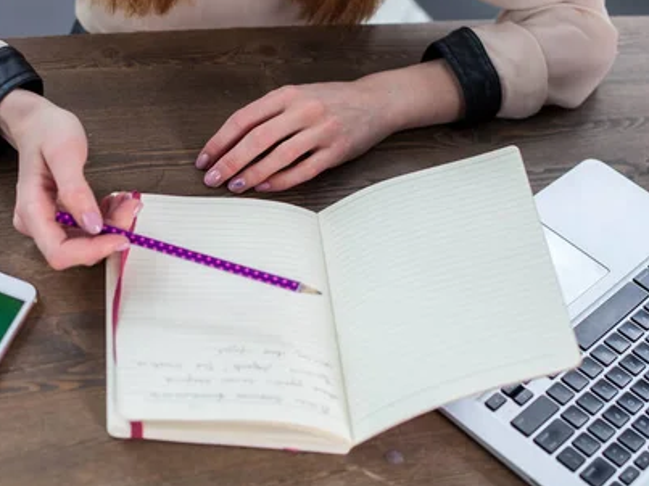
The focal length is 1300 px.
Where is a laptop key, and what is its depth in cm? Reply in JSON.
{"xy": [609, 314], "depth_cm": 92.0}
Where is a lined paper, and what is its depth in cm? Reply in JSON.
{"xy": [440, 290], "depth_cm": 86.9}
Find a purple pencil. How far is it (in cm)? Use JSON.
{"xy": [194, 256], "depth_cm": 88.4}
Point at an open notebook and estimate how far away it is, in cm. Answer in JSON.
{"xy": [342, 345], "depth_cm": 86.5}
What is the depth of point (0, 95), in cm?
93.8
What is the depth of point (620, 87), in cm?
110.0
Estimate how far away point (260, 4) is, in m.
1.159
